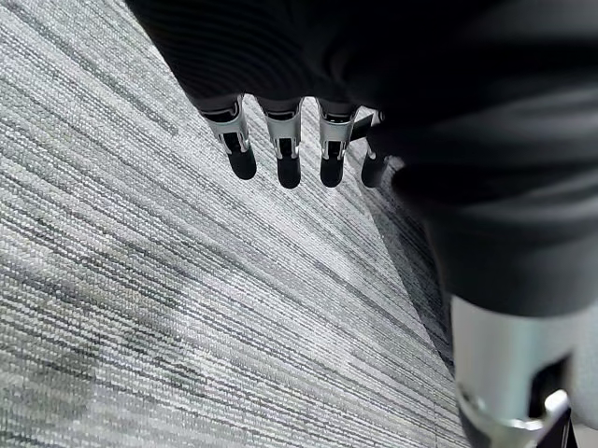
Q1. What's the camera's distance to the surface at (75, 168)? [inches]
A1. 9.4 in.

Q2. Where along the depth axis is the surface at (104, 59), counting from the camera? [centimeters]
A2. 28.9 cm.

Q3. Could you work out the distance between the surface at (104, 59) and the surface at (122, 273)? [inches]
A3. 8.6 in.

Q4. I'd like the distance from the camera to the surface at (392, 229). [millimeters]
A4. 583 mm.

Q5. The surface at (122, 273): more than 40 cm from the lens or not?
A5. No.

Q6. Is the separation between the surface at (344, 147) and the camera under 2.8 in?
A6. No.

